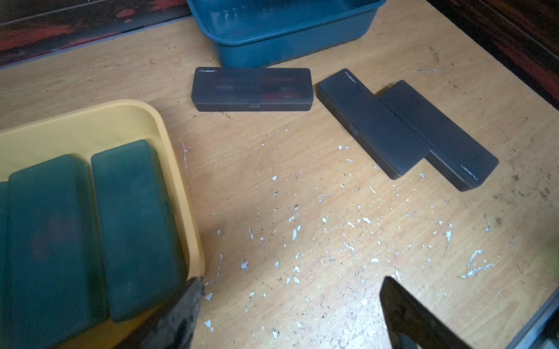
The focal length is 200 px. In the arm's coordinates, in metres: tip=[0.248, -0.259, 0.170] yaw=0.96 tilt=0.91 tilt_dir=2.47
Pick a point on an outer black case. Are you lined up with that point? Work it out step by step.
Outer black case: pixel (438, 132)
Where the gripper would land if lowered straight down: (274, 279)
Error right in the image ≈ 0.254 m
Error up in the image ≈ 0.196 m
Image right, in the arm's axes = (cos(yaw), sin(yaw)) = (cos(0.96), sin(0.96)) = (0.574, 0.819)
Image up, in the arm's axes = (-sin(yaw), cos(yaw)) = (-0.819, 0.574)
Move = error right × image right + error up × image up = 0.254 × (0.574, 0.819) + 0.196 × (-0.819, 0.574) = (-0.015, 0.321) m
Goal = tip + move = (0.248, -0.259) + (-0.015, 0.321) = (0.233, 0.062) m
Distance to move = √((-0.015)² + 0.321²) = 0.321 m
Lined up (within 0.02 m)? 0.321 ≥ 0.02, so no
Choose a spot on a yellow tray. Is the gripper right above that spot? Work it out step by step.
Yellow tray: pixel (127, 120)
Where the gripper would land if lowered straight down: (274, 279)
Error right in the image ≈ -0.198 m
Error up in the image ≈ 0.174 m
Image right, in the arm's axes = (cos(yaw), sin(yaw)) = (cos(0.96), sin(0.96)) = (0.574, 0.819)
Image up, in the arm's axes = (-sin(yaw), cos(yaw)) = (-0.819, 0.574)
Move = error right × image right + error up × image up = -0.198 × (0.574, 0.819) + 0.174 × (-0.819, 0.574) = (-0.256, -0.062) m
Goal = tip + move = (0.248, -0.259) + (-0.256, -0.062) = (-0.008, -0.321) m
Distance to move = √((-0.256)² + (-0.062)²) = 0.263 m
Lined up (within 0.02 m)? 0.263 ≥ 0.02, so no
